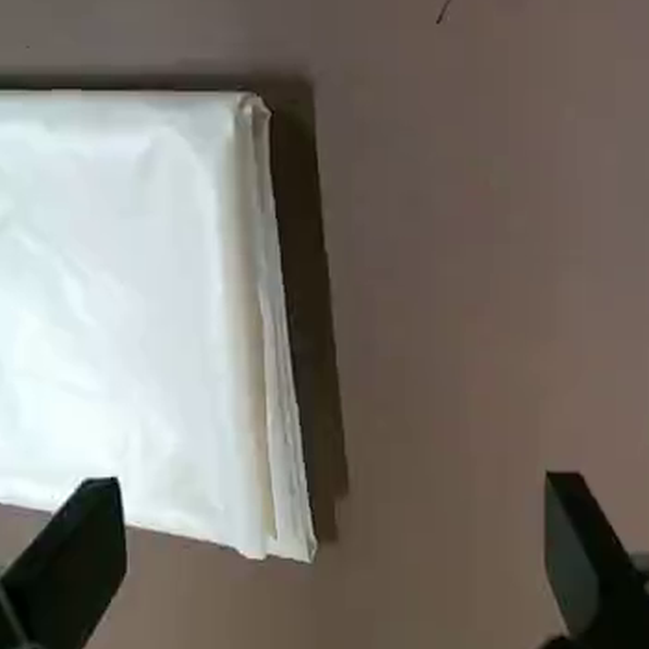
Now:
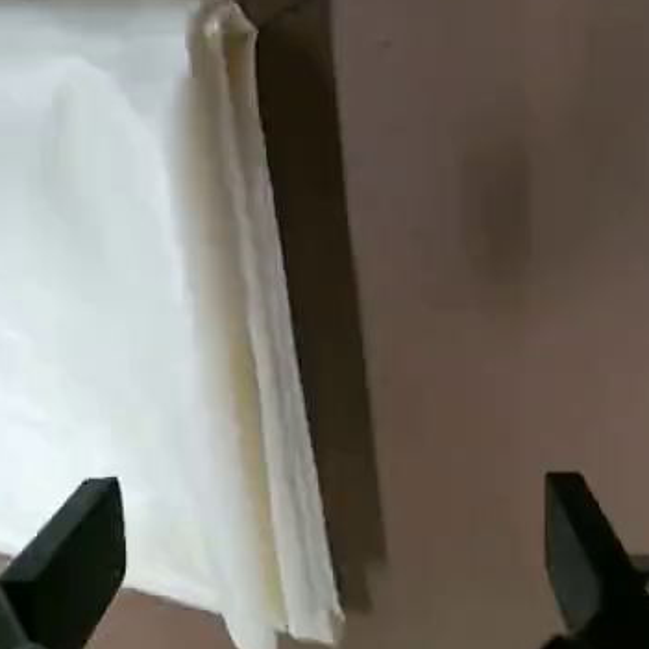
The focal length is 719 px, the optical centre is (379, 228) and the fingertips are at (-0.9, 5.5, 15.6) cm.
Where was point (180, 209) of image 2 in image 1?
[220, 223]
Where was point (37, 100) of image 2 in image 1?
[131, 154]
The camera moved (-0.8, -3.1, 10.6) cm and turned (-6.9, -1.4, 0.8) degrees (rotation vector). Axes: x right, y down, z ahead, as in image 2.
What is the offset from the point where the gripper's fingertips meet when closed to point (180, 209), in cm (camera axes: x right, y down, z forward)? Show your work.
Same point in image 1: (220, 223)
Lens distortion: small
Corrected for the turn = (220, 223) rotated by (6.9, 1.4, -0.8) degrees = (237, 138)
Disparity in y = 138 - 209 = -71 px
Pixels from centre = 138 - 228 = -90 px
Depth = (focal length * move down - pixels from centre * move ahead) / disparity = (719 * (-3.1) - (-90) * 10.6) / (-71) = (-2228.9 - (-954)) / (-71) = -1274.9 / (-71) = 18.0 cm
Right of the camera = (x - centre x) * depth / focal length = (180 - 379) * 18.0 / 719 = -5.0 cm
Down from the camera = (y - centre y) * depth / focal length = (209 - 228) * 18.0 / 719 = -0.5 cm
Offset = (right, down, depth) - fingertips = (-5.0, -0.5, 18.0) - (-0.9, 5.5, 15.6) = (-4.1, -6.0, 2.4) cm
Is that point where the fingertips would close? no
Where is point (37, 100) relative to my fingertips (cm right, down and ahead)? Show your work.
Same point in image 1: (131, 154)
Lens distortion: small
Corrected for the turn = (131, 154) rotated by (6.9, 1.4, -0.8) degrees = (144, 69)
Disparity in x = 144 - 37 = 107 px
Pixels from centre = 144 - 379 = -235 px
Depth = (focal length * move right - pixels from centre * move ahead) / disparity = (719 * (-0.8) - (-235) * 10.6) / 107 = (-575.2 - (-2491)) / 107 = 1915.8 / 107 = 17.9 cm
Right of the camera = (x - centre x) * depth / focal length = (37 - 379) * 17.9 / 719 = -8.5 cm
Down from the camera = (y - centre y) * depth / focal length = (100 - 228) * 17.9 / 719 = -3.2 cm
Offset = (right, down, depth) - fingertips = (-8.5, -3.2, 17.9) - (-0.9, 5.5, 15.6) = (-7.6, -8.7, 2.3) cm
Is that point where the fingertips would close? no
